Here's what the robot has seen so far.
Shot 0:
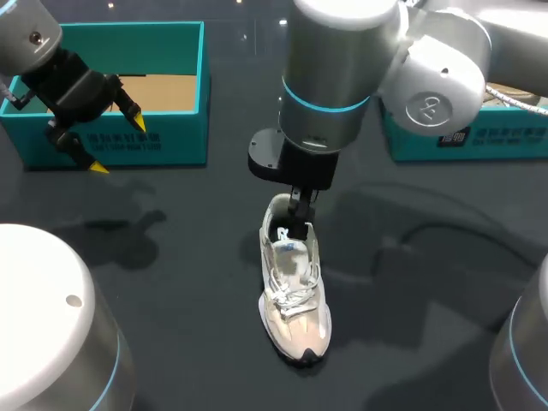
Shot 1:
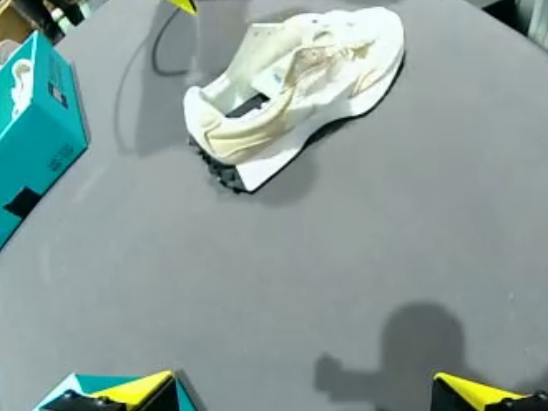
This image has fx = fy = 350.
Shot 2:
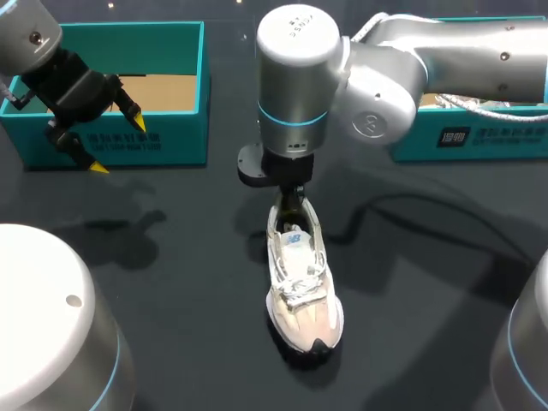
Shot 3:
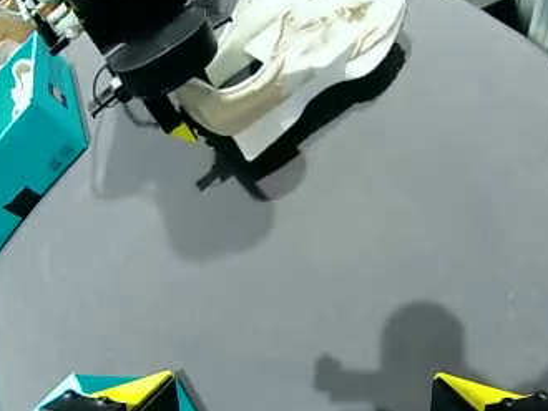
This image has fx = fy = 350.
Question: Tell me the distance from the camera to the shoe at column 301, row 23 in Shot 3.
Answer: Approx. 31.1cm

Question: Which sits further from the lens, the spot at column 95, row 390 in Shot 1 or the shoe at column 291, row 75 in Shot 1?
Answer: The shoe at column 291, row 75 in Shot 1

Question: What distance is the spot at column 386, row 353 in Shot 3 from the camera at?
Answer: Approx. 27.2cm

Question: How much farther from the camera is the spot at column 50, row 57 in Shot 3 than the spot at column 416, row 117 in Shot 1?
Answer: 22.6cm

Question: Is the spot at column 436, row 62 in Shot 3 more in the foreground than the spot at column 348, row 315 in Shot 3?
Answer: No

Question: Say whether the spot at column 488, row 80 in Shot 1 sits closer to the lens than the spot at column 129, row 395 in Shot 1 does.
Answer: No

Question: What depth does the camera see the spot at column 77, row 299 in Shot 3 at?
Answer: Approx. 40.5cm

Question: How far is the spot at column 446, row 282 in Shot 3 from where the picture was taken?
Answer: Approx. 28.1cm

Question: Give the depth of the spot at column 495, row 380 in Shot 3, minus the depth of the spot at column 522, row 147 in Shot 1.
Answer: -7.9cm

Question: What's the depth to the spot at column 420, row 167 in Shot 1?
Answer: Approx. 33.5cm

